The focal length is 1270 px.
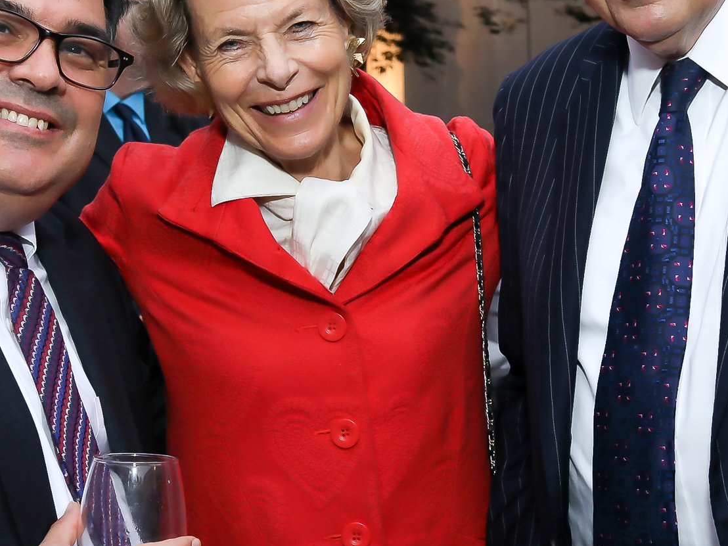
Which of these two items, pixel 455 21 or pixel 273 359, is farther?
pixel 455 21

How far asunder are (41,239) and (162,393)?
1.62 feet

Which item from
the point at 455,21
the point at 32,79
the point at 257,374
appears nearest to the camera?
the point at 32,79

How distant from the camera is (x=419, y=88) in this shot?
11636 mm

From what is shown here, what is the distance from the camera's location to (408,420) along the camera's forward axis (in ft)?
7.52

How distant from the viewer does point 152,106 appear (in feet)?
16.1

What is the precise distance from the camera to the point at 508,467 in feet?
7.71

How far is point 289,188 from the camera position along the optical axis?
2.44 meters

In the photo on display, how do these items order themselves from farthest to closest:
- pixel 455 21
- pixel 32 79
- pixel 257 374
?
pixel 455 21, pixel 257 374, pixel 32 79

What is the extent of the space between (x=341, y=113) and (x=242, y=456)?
701 mm

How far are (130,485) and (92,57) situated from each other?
0.74 m

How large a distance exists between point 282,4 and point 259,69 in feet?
0.43

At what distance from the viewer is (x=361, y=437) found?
2.24 meters

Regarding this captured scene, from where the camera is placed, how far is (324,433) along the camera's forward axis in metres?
2.26

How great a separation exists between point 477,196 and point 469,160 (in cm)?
14

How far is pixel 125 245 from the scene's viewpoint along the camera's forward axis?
2442mm

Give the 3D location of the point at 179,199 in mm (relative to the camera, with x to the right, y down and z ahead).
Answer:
(-349, -139, 2391)

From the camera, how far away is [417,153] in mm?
2449

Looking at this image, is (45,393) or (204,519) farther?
(204,519)

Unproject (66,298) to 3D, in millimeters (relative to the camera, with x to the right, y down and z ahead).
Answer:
(-507, 43, 2159)

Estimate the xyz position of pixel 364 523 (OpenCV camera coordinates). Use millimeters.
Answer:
(0, 431, 2245)

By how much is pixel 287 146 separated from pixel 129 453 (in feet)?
2.52
